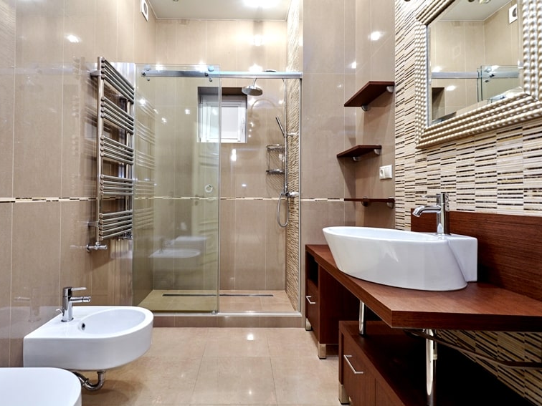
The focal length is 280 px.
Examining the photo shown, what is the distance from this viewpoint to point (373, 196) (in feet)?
7.09

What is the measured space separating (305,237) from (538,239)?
5.53 ft

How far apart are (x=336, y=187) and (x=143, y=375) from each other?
2.01 meters

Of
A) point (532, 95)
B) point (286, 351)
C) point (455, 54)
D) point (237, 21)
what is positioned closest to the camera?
point (532, 95)

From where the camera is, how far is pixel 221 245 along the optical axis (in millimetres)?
3376

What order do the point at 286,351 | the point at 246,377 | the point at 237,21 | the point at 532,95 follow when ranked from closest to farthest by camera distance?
the point at 532,95 → the point at 246,377 → the point at 286,351 → the point at 237,21

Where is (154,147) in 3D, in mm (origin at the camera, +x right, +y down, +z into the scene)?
(-1035, -495, 2448)

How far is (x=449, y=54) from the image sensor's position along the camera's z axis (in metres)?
1.32

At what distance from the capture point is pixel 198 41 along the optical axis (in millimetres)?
3431

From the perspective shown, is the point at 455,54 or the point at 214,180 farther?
the point at 214,180

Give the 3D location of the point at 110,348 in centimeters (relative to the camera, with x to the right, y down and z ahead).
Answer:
(-70, 63, 120)

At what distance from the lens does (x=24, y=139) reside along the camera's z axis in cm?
120

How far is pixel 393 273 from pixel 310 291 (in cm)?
138

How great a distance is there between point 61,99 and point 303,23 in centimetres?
204

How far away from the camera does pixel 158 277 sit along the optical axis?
248 cm

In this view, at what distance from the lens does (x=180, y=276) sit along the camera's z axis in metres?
2.48

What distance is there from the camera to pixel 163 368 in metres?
1.83

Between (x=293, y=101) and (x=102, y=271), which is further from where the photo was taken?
(x=293, y=101)

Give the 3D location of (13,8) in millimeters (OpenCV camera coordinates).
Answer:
(-1067, -806, 1118)

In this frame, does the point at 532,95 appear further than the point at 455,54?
No

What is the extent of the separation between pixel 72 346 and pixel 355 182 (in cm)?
224

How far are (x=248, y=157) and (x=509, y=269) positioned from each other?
2.71m

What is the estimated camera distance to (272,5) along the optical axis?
316 cm
